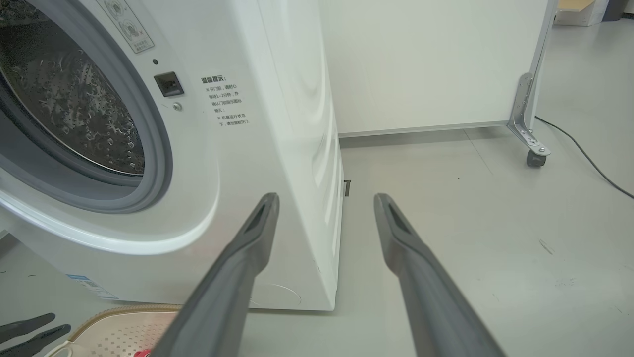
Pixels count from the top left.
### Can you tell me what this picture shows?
A gripper's two grey fingers reach out over a pale floor beside a white front-loading machine, with a basket at the bottom edge and a white panel on a wheeled stand behind.

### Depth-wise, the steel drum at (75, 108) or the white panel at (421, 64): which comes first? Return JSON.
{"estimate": "steel drum"}

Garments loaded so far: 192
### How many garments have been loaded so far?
So far, 192 garments have been loaded.

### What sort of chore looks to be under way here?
Probably doing laundry

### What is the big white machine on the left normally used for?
Washing clothes

